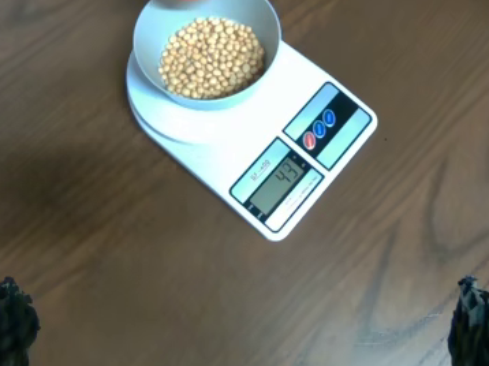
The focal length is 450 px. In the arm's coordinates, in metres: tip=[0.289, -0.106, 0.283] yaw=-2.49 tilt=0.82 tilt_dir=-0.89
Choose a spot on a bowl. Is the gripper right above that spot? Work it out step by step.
Bowl: pixel (262, 12)
Going straight down, the gripper lands at: (251, 323)
Gap right in the picture ≈ 0.009 m
Gap up in the picture ≈ 0.250 m
Picture right, in the arm's axes = (cos(yaw), sin(yaw)) = (cos(-2.49), sin(-2.49)) = (-0.795, -0.606)
Picture up, in the arm's axes = (-sin(yaw), cos(yaw)) = (0.606, -0.795)
Move = gap right × picture right + gap up × picture up = 0.009 × (-0.795, -0.606) + 0.250 × (0.606, -0.795) = (0.144, -0.204) m
Goal = tip + move = (0.289, -0.106) + (0.144, -0.204) = (0.433, -0.310) m
Distance to move = √(0.144² + (-0.204)²) = 0.250 m
Lined up (within 0.02 m)? 0.250 ≥ 0.02, so no
